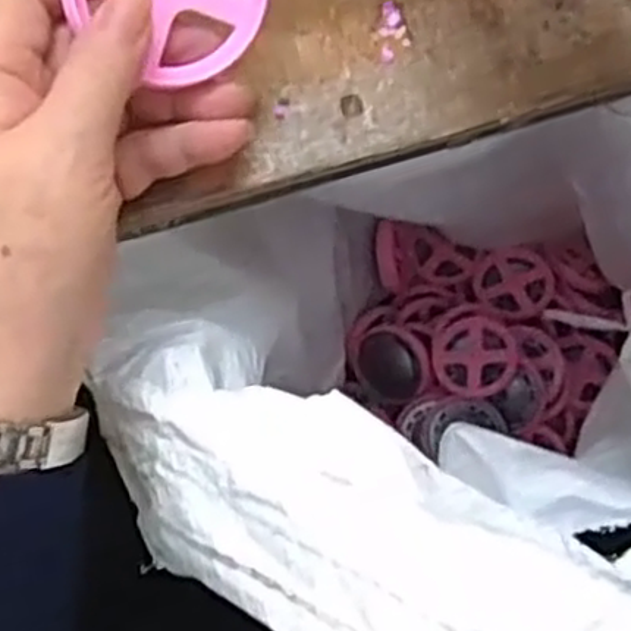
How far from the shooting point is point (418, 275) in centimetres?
84.5

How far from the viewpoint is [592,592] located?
27.2 cm

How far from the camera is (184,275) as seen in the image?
0.417 metres

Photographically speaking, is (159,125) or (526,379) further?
(526,379)

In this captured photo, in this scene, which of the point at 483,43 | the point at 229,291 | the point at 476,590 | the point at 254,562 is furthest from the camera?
the point at 229,291

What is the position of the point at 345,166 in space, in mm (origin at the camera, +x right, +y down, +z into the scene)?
(11, -53, 349)

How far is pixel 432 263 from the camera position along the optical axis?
2.785ft

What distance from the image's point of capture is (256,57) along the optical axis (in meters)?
0.354

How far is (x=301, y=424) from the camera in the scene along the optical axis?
31.0 centimetres

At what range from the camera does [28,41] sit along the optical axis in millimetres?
289

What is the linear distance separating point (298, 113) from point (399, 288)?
491 millimetres

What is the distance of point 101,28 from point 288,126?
0.276ft

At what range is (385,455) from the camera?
296 mm

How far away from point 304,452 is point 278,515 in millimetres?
20

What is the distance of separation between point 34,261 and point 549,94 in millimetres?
198

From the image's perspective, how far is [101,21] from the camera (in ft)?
0.948

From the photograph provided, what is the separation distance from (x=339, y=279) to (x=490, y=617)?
1.508ft

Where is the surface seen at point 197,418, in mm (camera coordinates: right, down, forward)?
(-39, 33, 322)

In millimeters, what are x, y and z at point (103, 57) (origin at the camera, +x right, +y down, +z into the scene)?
(-63, -76, 283)

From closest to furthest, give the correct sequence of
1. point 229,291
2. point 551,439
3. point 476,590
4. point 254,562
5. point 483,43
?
point 476,590 → point 254,562 → point 483,43 → point 229,291 → point 551,439

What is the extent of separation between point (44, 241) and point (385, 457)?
11.7 centimetres

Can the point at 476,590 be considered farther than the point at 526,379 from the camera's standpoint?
No

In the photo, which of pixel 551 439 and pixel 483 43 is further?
pixel 551 439
